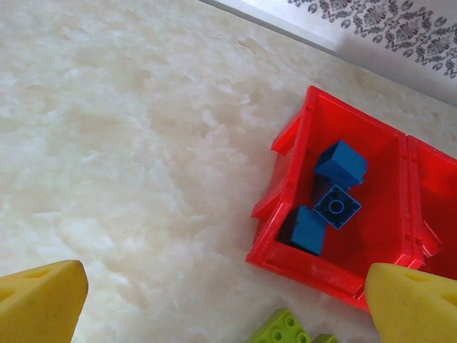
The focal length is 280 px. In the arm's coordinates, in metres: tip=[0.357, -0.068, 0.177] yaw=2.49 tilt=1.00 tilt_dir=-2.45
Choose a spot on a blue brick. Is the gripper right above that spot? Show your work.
Blue brick: at (333, 204)
Going straight down, the gripper lands at: (159, 307)
Offset right in the image ~ 0.147 m
Offset up in the image ~ 0.091 m
Image right, in the arm's axes = (cos(yaw), sin(yaw)) = (cos(2.49), sin(2.49)) = (-0.795, 0.606)
Image up, in the arm's axes = (-sin(yaw), cos(yaw)) = (-0.606, -0.795)
Move = offset right * image right + offset up * image up = 0.147 * (-0.795, 0.606) + 0.091 * (-0.606, -0.795) = (-0.172, 0.017) m
Goal = tip + move = (0.357, -0.068) + (-0.172, 0.017) = (0.185, -0.051) m
Distance to move = sqrt((-0.172)**2 + 0.017**2) = 0.173 m
Lined up (within 0.02 m)? 0.173 >= 0.02, so no
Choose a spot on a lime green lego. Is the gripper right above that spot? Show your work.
Lime green lego: at (281, 328)
Going straight down, the gripper lands at: (159, 307)
Offset right in the image ~ 0.099 m
Offset up in the image ~ -0.015 m
Image right, in the arm's axes = (cos(yaw), sin(yaw)) = (cos(2.49), sin(2.49)) = (-0.795, 0.606)
Image up, in the arm's axes = (-sin(yaw), cos(yaw)) = (-0.606, -0.795)
Move = offset right * image right + offset up * image up = 0.099 * (-0.795, 0.606) + (-0.015) * (-0.606, -0.795) = (-0.070, 0.072) m
Goal = tip + move = (0.357, -0.068) + (-0.070, 0.072) = (0.287, 0.004) m
Distance to move = sqrt((-0.070)**2 + 0.072**2) = 0.100 m
Lined up (within 0.02 m)? 0.100 >= 0.02, so no
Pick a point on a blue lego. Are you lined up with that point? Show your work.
Blue lego: at (341, 164)
Going straight down, the gripper lands at: (159, 307)
Offset right in the image ~ 0.156 m
Offset up in the image ~ 0.129 m
Image right, in the arm's axes = (cos(yaw), sin(yaw)) = (cos(2.49), sin(2.49)) = (-0.795, 0.606)
Image up, in the arm's axes = (-sin(yaw), cos(yaw)) = (-0.606, -0.795)
Move = offset right * image right + offset up * image up = 0.156 * (-0.795, 0.606) + 0.129 * (-0.606, -0.795) = (-0.202, -0.008) m
Goal = tip + move = (0.357, -0.068) + (-0.202, -0.008) = (0.155, -0.076) m
Distance to move = sqrt((-0.202)**2 + (-0.008)**2) = 0.202 m
Lined up (within 0.02 m)? 0.202 >= 0.02, so no
